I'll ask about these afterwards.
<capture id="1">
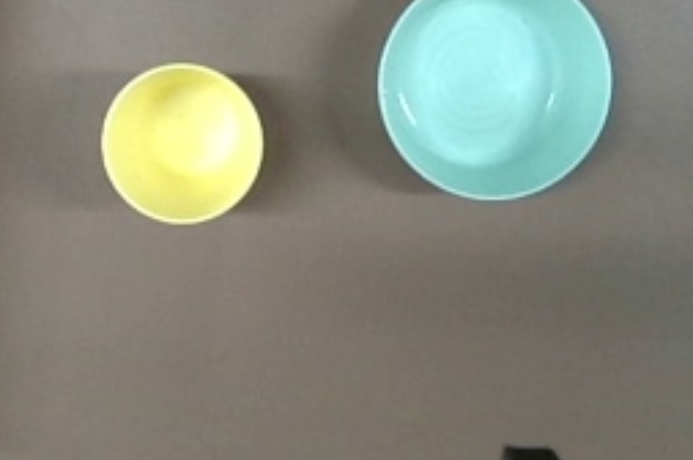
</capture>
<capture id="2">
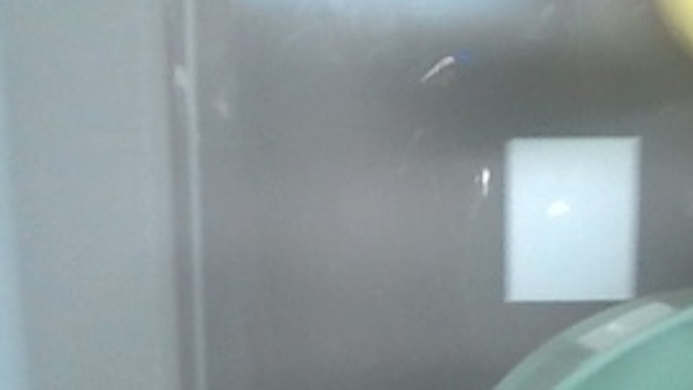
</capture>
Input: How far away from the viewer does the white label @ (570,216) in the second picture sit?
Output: About 11.0 inches.
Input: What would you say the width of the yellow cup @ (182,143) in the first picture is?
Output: About 3.3 inches.
